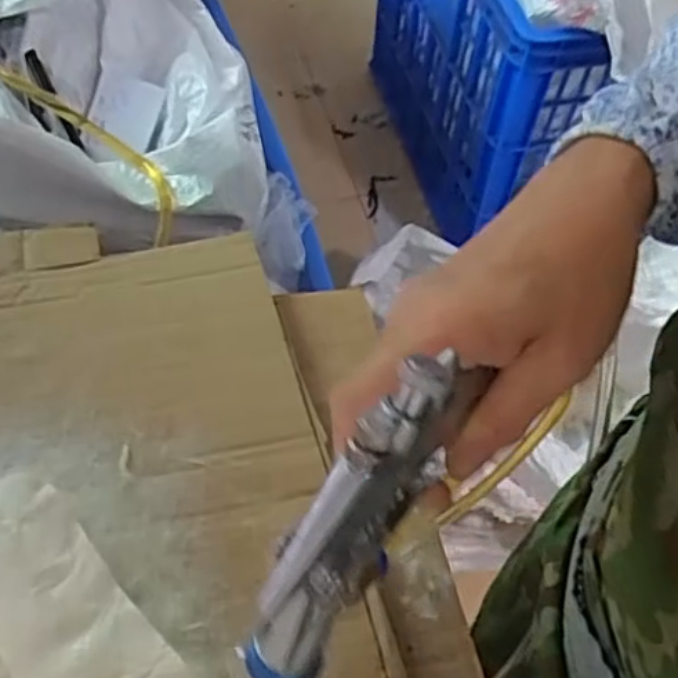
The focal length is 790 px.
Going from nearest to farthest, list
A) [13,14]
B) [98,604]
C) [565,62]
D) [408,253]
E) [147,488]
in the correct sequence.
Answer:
[98,604], [147,488], [13,14], [565,62], [408,253]

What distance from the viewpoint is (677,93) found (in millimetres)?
298

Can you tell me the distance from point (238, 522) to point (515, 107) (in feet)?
3.202

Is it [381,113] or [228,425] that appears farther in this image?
[381,113]

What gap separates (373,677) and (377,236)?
1320 mm

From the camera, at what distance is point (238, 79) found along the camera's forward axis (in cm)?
78.0

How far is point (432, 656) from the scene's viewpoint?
437mm

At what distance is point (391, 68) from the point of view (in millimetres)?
1752

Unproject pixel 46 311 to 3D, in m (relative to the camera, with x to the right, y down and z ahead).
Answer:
(-0.200, -0.019, 0.525)

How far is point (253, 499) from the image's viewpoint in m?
0.453

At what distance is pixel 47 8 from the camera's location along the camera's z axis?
0.714 meters

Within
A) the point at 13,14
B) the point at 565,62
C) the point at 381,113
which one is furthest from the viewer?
the point at 381,113

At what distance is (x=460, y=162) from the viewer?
1.538 meters

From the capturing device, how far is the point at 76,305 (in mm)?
532

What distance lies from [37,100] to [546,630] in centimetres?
57.8

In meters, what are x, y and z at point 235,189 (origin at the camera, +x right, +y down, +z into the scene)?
(-0.094, -0.130, 0.705)

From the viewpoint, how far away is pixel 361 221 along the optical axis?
1661mm

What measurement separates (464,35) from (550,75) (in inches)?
9.25

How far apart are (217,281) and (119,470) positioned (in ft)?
0.531

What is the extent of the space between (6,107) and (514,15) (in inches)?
32.43

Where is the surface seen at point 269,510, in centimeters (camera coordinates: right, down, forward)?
(-4.1, 9.9, 44.9)

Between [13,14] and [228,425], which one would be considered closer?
[228,425]
